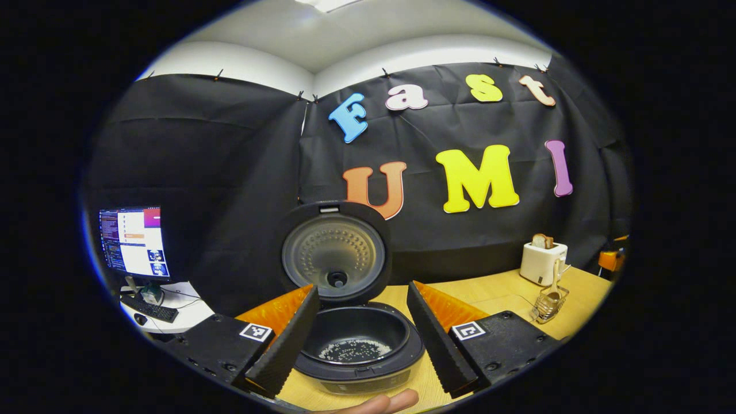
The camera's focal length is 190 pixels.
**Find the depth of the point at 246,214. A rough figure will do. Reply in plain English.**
The estimated depth of the point at 246,214 from the camera is 0.70 m.

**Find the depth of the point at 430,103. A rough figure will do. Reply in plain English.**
The estimated depth of the point at 430,103 from the camera is 0.66 m.

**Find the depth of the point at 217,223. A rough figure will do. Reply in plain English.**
The estimated depth of the point at 217,223 from the camera is 0.60 m.

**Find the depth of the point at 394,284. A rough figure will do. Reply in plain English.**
The estimated depth of the point at 394,284 from the camera is 0.70 m.

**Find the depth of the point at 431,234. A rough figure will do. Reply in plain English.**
The estimated depth of the point at 431,234 from the camera is 0.65 m.

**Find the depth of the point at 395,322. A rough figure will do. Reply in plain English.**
The estimated depth of the point at 395,322 from the camera is 0.25 m.

